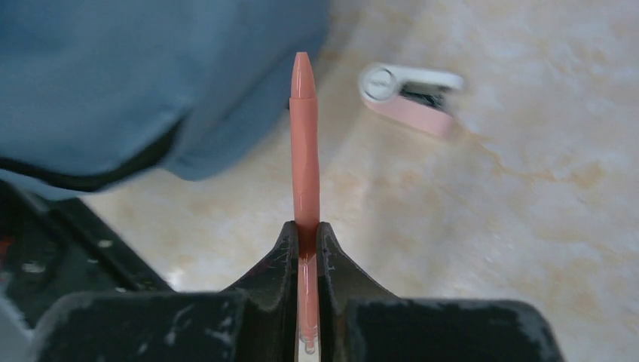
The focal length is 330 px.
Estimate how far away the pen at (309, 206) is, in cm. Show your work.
Physical span ≈ 1.0 cm
Edge pixels: (294, 207), (320, 206)
Span in pixels = √((320 − 294)² + (207 − 206)²) = 26 px
Depth = focal length × physical span ÷ span in pixels = 330 × 1.0 ÷ 26 = 12.7 cm
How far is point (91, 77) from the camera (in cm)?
20.8
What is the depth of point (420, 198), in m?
0.239
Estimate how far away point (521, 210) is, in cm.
22.0
